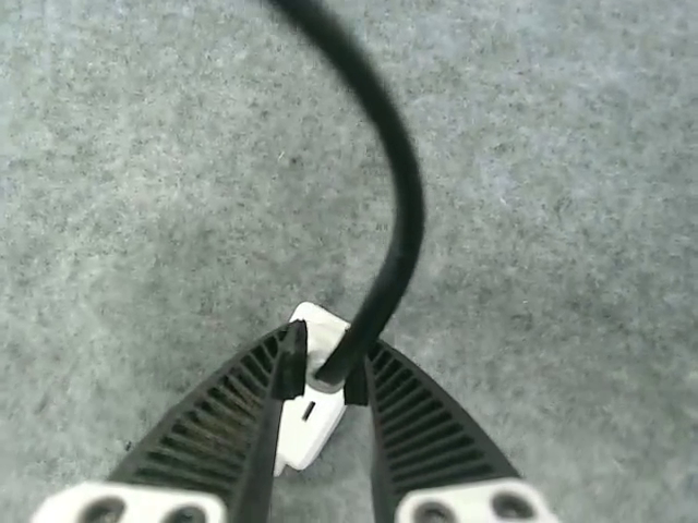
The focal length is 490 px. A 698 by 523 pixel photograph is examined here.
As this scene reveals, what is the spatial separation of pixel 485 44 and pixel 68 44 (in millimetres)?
182

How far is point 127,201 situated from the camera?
20.5 cm

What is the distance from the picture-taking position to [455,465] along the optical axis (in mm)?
83

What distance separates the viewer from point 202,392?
9.8 centimetres

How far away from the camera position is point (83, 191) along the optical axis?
209mm

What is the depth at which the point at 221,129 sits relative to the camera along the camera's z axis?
0.664ft

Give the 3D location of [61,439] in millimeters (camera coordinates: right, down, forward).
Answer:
(-117, 70, 193)

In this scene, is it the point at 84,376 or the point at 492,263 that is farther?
the point at 84,376

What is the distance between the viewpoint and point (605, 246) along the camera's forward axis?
16.9 cm

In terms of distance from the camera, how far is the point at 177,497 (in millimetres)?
73

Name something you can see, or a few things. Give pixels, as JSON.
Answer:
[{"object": "white plug", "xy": [313, 327]}]

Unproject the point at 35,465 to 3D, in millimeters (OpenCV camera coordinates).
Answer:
(-128, 81, 193)

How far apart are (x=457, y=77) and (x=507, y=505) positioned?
0.513 feet

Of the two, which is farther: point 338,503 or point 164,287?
point 164,287

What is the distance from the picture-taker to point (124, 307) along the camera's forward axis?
197 millimetres

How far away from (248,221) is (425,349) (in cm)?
8.4

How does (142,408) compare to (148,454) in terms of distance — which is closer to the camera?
(148,454)

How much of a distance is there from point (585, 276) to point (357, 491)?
10.8 centimetres
